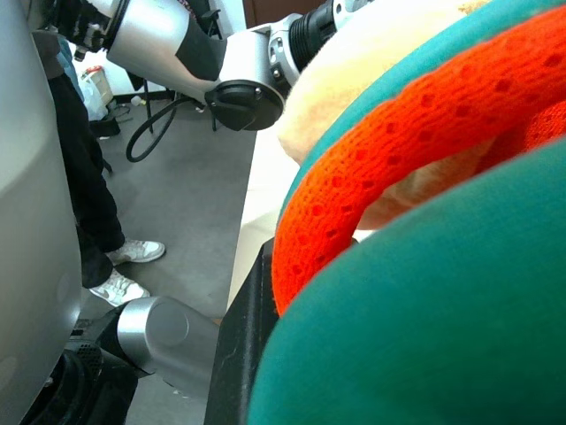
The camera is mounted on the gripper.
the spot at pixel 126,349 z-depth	0.335 m.
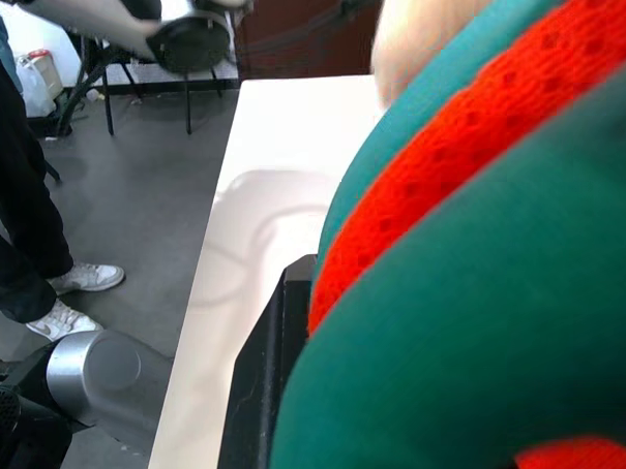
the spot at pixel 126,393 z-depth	0.369 m.
